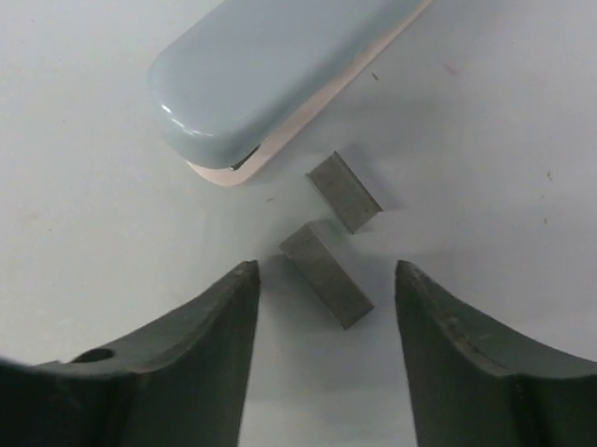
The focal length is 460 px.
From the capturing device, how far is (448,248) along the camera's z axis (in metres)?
0.15

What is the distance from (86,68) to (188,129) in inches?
3.02

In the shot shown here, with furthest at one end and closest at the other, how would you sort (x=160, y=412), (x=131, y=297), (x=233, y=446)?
(x=131, y=297) → (x=233, y=446) → (x=160, y=412)

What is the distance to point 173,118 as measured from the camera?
0.339 feet

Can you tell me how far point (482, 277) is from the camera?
0.15m

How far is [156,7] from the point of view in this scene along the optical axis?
0.16 m

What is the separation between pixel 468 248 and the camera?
15.4 cm

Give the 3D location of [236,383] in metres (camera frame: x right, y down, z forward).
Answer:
(-0.015, 0.039, 0.113)

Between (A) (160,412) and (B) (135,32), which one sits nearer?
(A) (160,412)

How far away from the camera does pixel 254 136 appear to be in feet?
0.35

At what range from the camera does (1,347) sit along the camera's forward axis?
15.3 centimetres

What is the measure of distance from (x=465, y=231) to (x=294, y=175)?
62mm

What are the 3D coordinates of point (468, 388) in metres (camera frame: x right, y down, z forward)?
(0.026, 0.025, 0.069)

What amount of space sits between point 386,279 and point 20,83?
13.9 centimetres

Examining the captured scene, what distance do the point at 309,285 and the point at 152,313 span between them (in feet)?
0.17

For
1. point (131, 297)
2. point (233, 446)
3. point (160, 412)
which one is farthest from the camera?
point (131, 297)

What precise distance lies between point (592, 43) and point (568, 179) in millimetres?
51

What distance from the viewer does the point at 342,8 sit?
0.11 meters

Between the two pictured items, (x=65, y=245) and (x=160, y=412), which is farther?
(x=65, y=245)

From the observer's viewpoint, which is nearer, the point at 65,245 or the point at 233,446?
the point at 233,446

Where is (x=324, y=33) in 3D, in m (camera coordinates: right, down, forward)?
(0.006, -0.045, 0.107)

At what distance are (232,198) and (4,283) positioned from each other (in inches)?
3.10

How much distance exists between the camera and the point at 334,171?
154 mm
